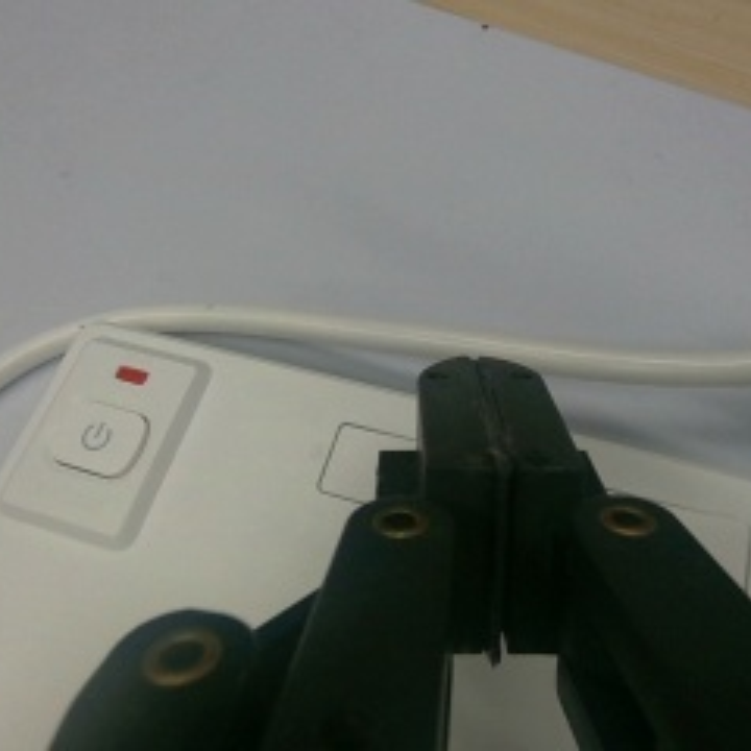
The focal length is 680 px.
**What is the depth value of the power strip located at (183, 483)? No need to be exact. Write numbers in words.**
Five inches.

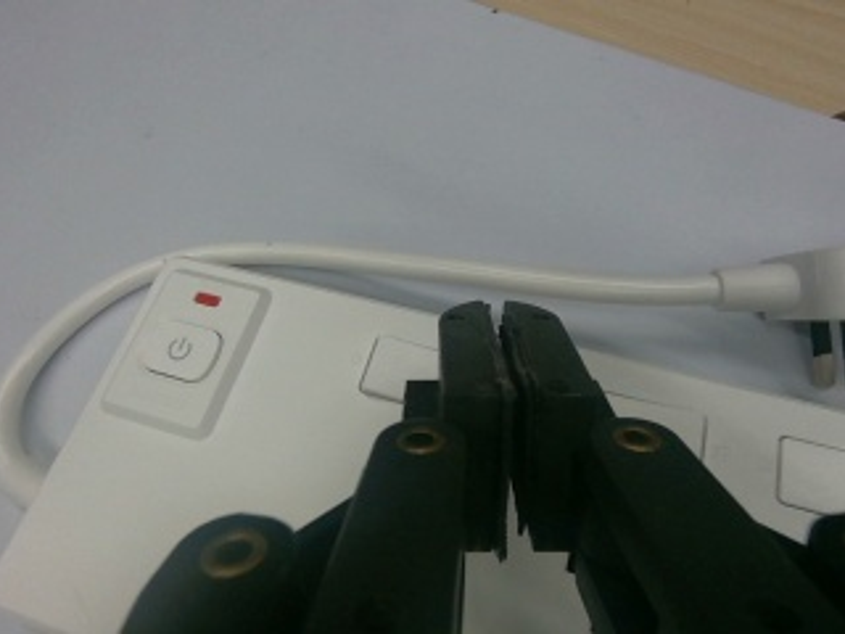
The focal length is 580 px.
**What is the depth value of the power button located at (180, 350)? No need to be exact. Write numbers in words.**
Five inches.

